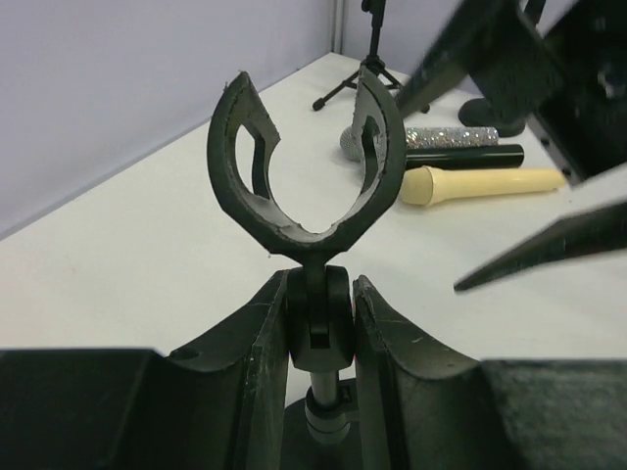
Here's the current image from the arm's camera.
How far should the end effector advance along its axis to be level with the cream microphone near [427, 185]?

26.3 centimetres

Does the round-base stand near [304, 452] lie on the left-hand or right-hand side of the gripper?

Left

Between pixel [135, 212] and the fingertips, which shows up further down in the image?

The fingertips

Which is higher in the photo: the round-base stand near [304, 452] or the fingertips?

The fingertips

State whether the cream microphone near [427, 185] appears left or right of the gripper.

Right

